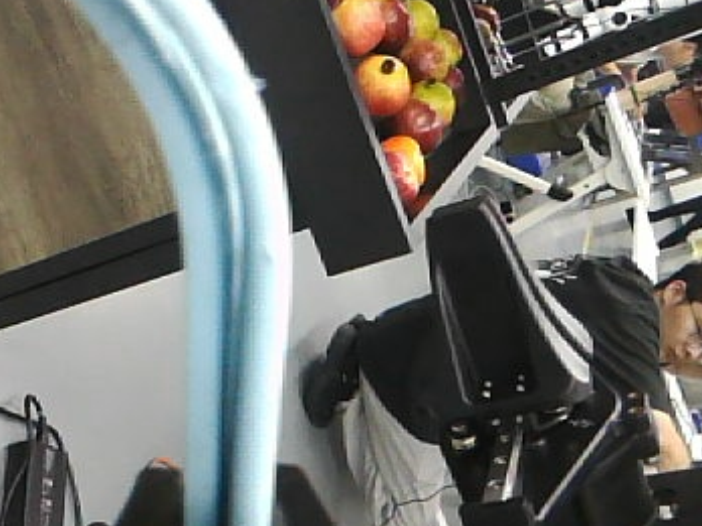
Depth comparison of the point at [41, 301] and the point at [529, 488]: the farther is the point at [41, 301].
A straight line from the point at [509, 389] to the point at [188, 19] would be 28 centimetres long.
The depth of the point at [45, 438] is 147 centimetres.
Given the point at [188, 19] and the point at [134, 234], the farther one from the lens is the point at [134, 234].
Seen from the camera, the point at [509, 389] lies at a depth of 35 centimetres.
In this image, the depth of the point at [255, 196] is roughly 9 centimetres.
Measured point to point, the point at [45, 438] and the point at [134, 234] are 45 centimetres apart.
